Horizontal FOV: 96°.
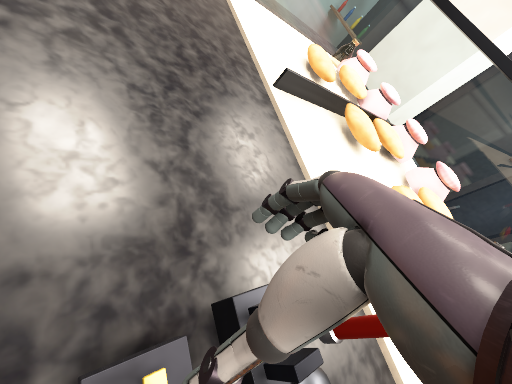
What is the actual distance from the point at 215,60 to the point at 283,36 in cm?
73.0

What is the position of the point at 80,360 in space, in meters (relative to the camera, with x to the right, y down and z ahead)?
(-0.198, 0.190, 0.258)

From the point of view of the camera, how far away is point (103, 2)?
0.566 m

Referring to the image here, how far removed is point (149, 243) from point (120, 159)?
6.22 inches

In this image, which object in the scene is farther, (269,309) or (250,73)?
(250,73)

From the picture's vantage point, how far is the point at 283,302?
8.6 cm

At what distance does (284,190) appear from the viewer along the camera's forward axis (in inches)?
7.02

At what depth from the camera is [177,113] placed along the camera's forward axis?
0.533 meters

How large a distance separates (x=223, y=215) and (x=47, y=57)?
1.394 ft

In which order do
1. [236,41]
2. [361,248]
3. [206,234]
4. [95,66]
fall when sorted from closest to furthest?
[361,248] < [206,234] < [95,66] < [236,41]

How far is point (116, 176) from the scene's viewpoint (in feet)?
1.248

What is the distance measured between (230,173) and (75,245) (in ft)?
1.043

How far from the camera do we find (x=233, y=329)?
321 millimetres

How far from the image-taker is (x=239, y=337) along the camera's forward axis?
0.345 feet

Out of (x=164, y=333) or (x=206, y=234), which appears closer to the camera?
(x=164, y=333)

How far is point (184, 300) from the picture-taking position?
0.351 meters

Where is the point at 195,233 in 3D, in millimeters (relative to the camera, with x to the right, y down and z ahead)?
(-109, 75, 415)

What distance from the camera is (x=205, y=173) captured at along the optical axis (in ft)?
1.626

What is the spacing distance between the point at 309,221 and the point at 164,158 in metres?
0.349

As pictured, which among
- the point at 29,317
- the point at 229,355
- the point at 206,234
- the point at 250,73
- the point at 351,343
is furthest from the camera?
the point at 250,73

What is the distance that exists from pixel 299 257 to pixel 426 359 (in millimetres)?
43

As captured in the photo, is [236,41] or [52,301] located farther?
[236,41]

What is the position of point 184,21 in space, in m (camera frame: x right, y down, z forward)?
(-0.235, -0.560, 0.753)
